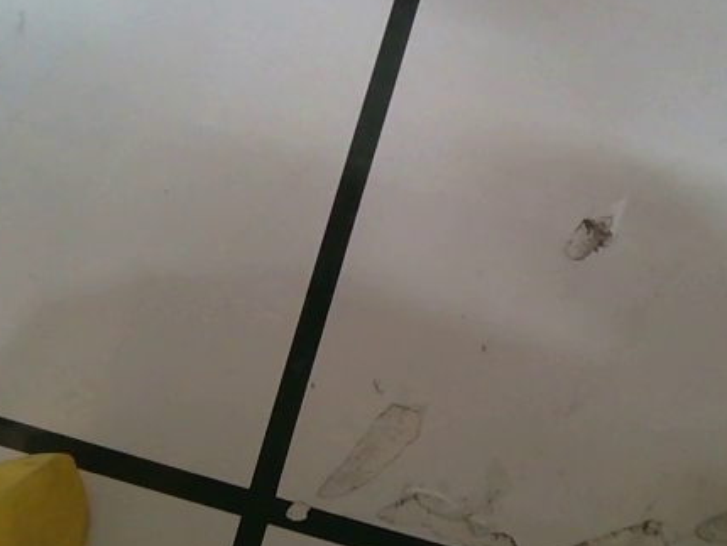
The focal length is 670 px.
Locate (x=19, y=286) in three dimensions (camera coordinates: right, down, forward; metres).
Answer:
(-0.052, 0.002, 0.103)

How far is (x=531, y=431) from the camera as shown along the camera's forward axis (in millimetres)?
98

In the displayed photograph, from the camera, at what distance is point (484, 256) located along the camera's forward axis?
0.10 metres

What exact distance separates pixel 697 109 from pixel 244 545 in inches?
3.74

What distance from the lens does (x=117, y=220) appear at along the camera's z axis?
10.4 centimetres

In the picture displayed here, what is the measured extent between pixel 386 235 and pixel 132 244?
0.126ft

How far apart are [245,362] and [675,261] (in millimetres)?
67

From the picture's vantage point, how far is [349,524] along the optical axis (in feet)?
0.32

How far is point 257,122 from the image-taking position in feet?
0.34

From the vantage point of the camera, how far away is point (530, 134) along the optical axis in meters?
0.10

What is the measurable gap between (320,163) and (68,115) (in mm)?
40

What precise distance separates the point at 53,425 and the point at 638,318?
88 millimetres

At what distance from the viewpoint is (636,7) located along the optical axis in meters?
0.10

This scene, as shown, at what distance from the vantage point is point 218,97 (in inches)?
4.10

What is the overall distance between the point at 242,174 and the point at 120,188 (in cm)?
1.9

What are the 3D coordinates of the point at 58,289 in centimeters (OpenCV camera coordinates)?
(-4.6, 0.2, 10.3)

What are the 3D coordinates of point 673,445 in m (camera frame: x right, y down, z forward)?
(0.046, 0.026, 0.097)

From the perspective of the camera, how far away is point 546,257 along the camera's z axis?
0.10 metres
